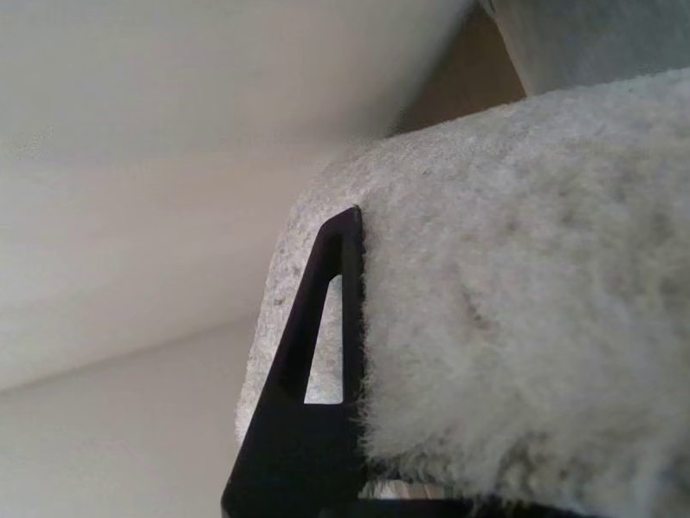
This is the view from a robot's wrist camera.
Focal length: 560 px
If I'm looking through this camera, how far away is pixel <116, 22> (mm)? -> 149 millimeters.
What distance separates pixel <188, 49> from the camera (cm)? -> 17.1 centimeters.
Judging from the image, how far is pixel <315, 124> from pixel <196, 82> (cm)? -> 7.9 centimeters.
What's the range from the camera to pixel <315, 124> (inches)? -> 10.1 inches.
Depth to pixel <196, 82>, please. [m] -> 0.188 meters.
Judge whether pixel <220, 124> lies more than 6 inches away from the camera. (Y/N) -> Y.
